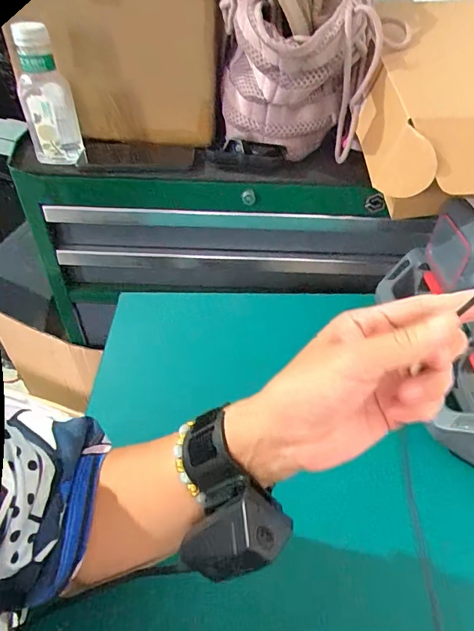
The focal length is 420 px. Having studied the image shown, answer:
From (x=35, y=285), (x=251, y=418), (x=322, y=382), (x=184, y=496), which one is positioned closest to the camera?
(x=322, y=382)

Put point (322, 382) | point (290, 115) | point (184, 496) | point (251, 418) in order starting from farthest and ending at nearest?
point (290, 115) > point (184, 496) > point (251, 418) > point (322, 382)

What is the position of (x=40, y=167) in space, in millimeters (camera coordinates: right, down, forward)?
(-280, -211, 602)

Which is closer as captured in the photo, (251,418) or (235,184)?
(251,418)

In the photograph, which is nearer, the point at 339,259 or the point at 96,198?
the point at 96,198

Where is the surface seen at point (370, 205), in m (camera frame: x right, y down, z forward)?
(0.189, -0.156, 0.592)

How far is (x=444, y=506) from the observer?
1.279ft

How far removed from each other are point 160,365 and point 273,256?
9.72 inches

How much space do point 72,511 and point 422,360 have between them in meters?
0.25

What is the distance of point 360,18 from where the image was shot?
473 mm

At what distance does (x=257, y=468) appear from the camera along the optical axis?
9.69 inches

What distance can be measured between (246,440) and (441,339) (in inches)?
4.65

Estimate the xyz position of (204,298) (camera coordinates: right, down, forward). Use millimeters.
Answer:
(-47, -24, 611)

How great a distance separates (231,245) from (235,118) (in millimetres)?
180

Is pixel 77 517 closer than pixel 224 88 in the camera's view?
Yes

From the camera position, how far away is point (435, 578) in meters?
0.35

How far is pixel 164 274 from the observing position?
69.1cm

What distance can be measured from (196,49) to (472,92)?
0.38m

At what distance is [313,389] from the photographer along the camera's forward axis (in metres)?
0.22

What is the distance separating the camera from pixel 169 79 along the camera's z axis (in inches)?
27.66

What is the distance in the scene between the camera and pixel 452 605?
0.34 m

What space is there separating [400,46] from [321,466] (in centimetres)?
52.5

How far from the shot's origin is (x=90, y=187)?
58.1 cm
